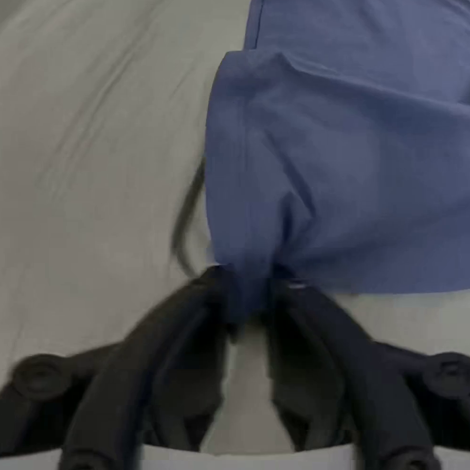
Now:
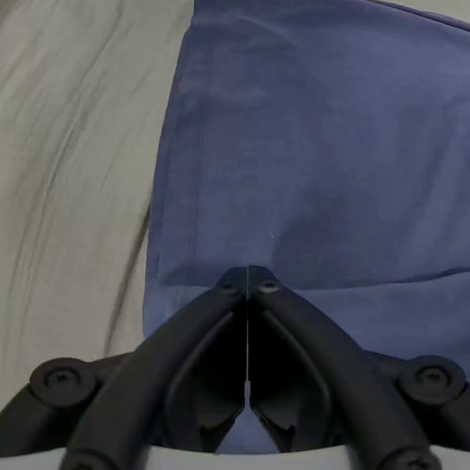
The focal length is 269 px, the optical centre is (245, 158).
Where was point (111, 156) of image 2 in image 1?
[185, 72]
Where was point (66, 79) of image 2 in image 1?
[132, 8]
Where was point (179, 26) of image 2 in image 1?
out of view
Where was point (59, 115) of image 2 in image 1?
[123, 36]
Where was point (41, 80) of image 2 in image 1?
[101, 9]
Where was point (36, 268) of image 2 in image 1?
[66, 183]
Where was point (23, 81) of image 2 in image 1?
[79, 9]
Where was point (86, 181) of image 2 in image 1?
[152, 92]
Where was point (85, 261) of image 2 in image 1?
[138, 174]
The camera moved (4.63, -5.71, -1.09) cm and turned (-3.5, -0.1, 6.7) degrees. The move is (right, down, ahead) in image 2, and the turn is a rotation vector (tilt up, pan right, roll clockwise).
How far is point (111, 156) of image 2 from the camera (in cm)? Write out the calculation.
In image 1: (185, 72)
Lens distortion: too large to triangulate
Depth ≈ 16.7 cm
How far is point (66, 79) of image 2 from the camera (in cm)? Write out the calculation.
In image 1: (132, 8)
Lens distortion: too large to triangulate
Depth ≈ 19.7 cm
